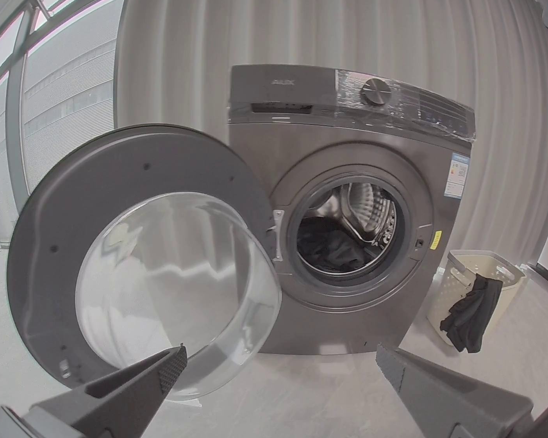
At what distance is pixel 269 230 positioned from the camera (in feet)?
1.334

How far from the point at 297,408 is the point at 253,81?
832 mm

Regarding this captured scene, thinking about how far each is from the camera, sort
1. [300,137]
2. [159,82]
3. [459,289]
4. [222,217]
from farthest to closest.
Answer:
[159,82] > [459,289] > [300,137] > [222,217]

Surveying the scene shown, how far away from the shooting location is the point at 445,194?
1.352 ft

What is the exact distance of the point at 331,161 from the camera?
1.370 ft

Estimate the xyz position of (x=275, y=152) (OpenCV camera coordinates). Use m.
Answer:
(0.004, -0.138, 0.410)

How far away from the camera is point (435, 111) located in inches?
13.86

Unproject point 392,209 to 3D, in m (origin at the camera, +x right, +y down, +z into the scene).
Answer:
(0.321, -0.033, 0.505)

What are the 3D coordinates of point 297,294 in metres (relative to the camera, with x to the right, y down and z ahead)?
(0.063, 0.205, 0.527)

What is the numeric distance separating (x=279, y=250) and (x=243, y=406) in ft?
1.573

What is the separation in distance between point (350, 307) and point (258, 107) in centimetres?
56.2

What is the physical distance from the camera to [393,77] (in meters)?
0.763

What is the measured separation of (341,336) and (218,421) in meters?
0.461

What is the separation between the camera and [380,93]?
343 millimetres

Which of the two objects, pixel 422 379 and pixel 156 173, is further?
pixel 156 173

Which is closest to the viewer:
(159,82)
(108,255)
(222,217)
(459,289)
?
(108,255)

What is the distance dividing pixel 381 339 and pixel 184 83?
4.297ft

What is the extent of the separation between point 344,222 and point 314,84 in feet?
1.675

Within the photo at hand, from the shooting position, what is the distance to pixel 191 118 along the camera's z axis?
843 mm

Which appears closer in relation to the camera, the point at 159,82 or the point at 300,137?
the point at 300,137

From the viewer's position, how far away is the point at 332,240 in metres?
0.629

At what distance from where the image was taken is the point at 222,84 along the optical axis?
80.1 centimetres

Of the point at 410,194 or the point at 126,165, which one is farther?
the point at 410,194
